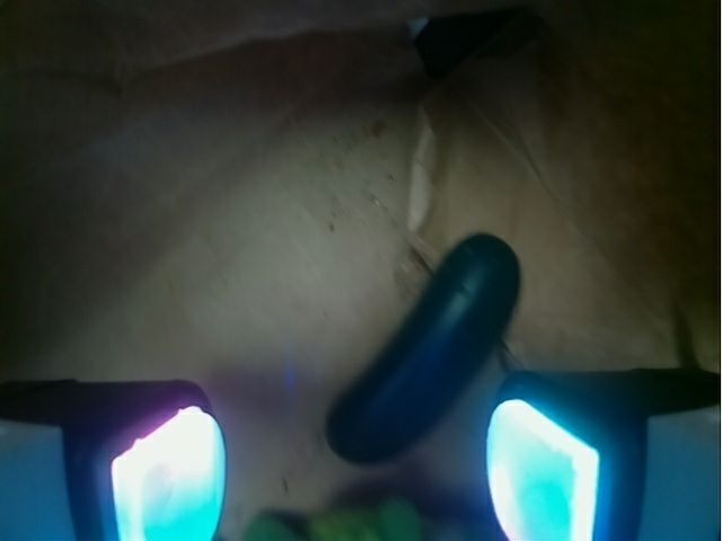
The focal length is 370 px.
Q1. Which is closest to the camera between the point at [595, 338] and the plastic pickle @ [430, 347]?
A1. plastic pickle @ [430, 347]

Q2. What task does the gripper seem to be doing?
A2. It seems to be reaching to pick up a dark, cucumber-shaped object.

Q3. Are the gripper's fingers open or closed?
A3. The gripper's fingers are open, with a wide gap between them.

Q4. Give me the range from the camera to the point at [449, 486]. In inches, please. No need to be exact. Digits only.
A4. 4

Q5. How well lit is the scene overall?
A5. Dim, with bright glare on the gripper fingers

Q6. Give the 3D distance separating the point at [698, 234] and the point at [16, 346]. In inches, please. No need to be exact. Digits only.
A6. 8

